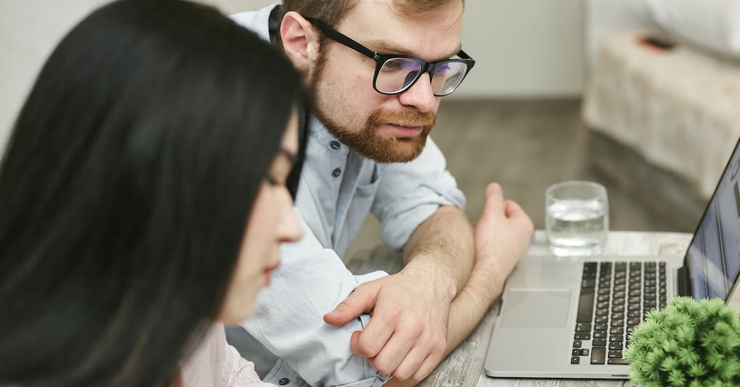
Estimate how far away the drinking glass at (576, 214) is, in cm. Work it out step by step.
Edges: (576, 180), (576, 256)
Physical size ≈ 11.9 cm
Apparent size = 256 - 180 = 76 px
Focal length ≈ 830 px
Depth = focal length * physical size / apparent size = 830 * 11.9 / 76 = 130.0 cm
